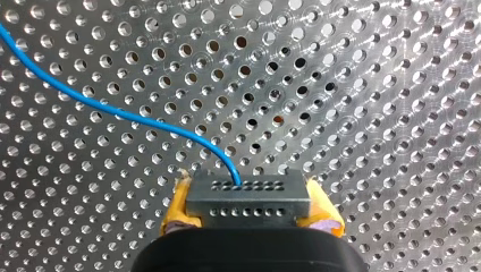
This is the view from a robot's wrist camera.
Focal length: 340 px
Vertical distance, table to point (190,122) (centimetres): 0.0
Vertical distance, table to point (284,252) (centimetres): 18.2
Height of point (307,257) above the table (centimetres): 18.4
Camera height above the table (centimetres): 25.1
